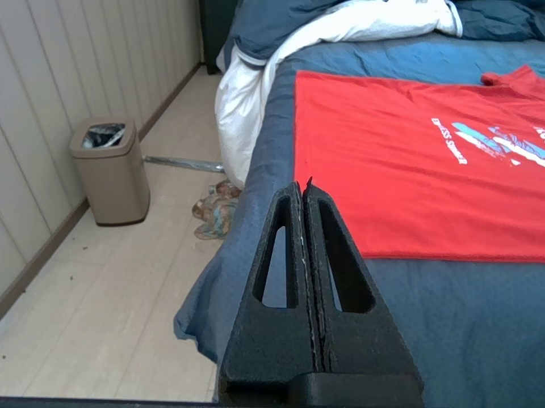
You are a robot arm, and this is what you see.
depth reading for the garment at (444, 187):
43.8 cm.
depth reading for the spot at (149, 382):
85.1 cm.
depth reading for the spot at (62, 35):
109.6 cm.
depth reading for the spot at (489, 30):
95.9 cm.
depth reading for the spot at (16, 295):
101.5 cm.
depth reading for the spot at (158, 132):
171.4 cm.
